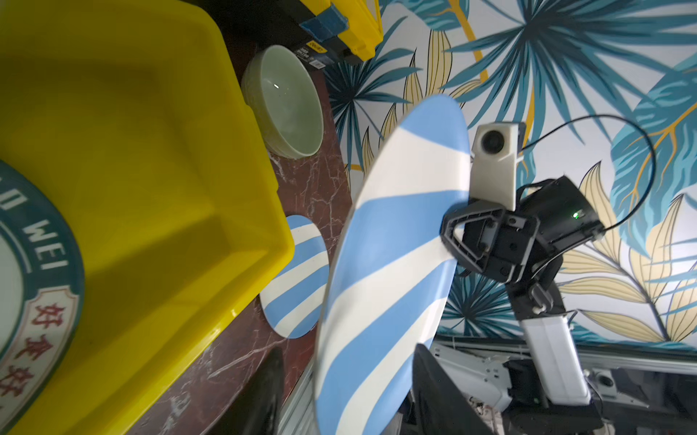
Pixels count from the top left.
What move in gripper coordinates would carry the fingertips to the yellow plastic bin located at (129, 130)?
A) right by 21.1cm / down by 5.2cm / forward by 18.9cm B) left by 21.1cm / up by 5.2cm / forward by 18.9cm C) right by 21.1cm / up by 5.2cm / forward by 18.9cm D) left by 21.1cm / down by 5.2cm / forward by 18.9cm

B)

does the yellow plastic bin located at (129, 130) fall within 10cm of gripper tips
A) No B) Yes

A)

